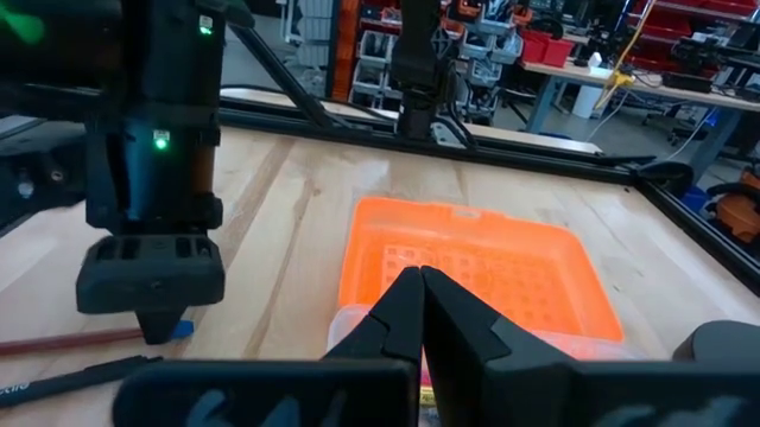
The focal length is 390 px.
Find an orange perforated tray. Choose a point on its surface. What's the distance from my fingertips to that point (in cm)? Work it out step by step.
Where the fingertips would meet: at (419, 280), depth ≈ 10.9 cm
Orange perforated tray: at (475, 267), depth ≈ 36.0 cm
Ahead = object depth - fingertip depth = 36.0 - 10.9 = 25.1 cm
Right of the fingertips ≈ 7.7 cm
Down from the fingertips ≈ 3.1 cm
Total distance = √(ahead² + right² + down²) = √(25.1² + 7.7² + 3.1²) = 26.4 cm
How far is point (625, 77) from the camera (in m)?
1.93
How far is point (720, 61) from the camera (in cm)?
274.5
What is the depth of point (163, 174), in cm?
19.4
